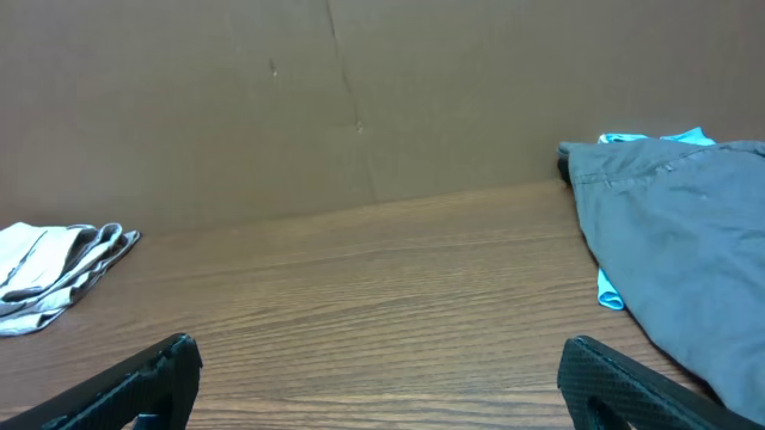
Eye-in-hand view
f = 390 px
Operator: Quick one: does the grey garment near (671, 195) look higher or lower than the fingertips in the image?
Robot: Higher
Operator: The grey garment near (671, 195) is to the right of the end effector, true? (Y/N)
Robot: Y
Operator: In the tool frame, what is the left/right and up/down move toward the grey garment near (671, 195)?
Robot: Right 0.302 m, down 0.077 m
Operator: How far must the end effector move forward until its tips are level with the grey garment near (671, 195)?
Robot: About 0.302 m
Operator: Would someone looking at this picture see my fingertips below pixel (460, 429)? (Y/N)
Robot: N
